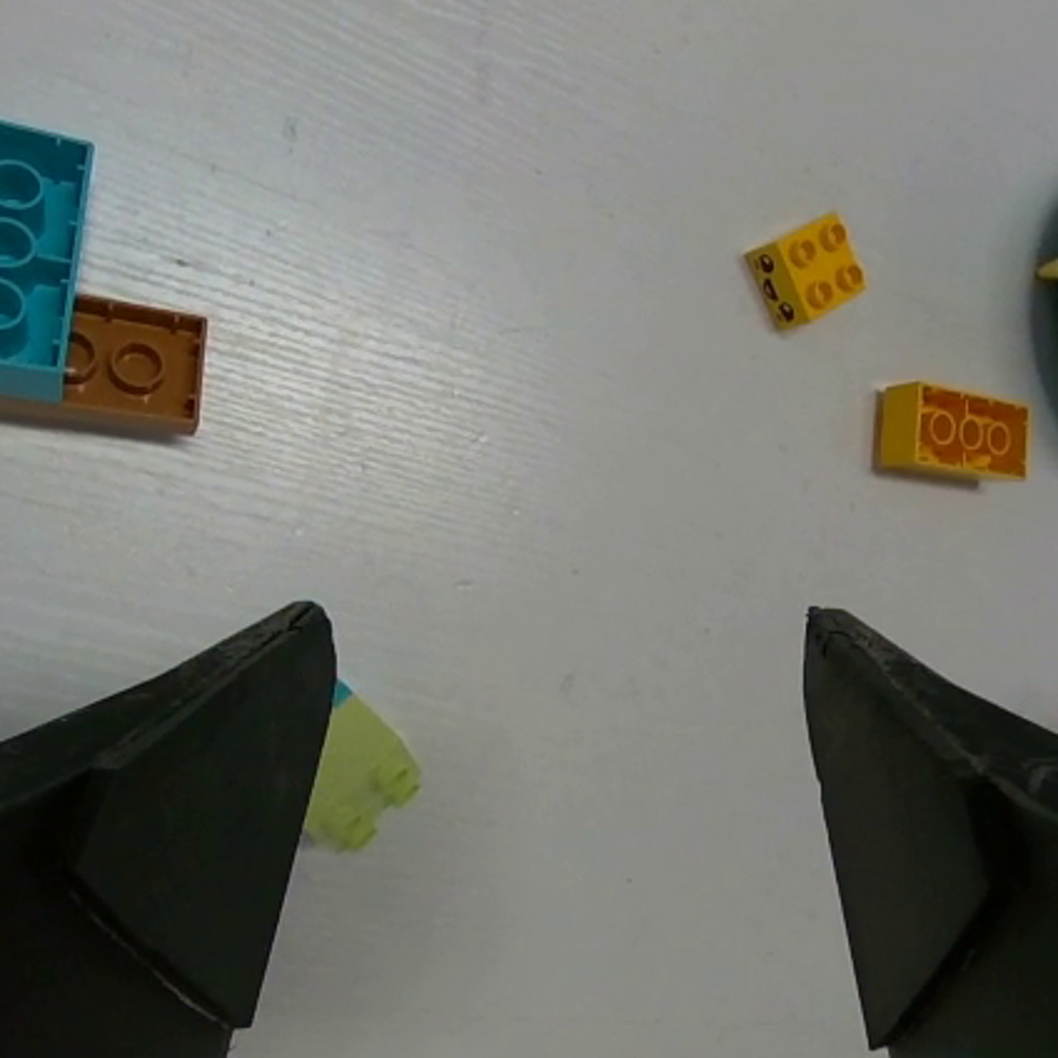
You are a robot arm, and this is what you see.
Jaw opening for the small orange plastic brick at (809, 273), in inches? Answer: About 1.4 inches.
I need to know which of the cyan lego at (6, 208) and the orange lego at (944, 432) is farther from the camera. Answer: The orange lego.
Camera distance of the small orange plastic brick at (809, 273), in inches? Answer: About 13.9 inches.
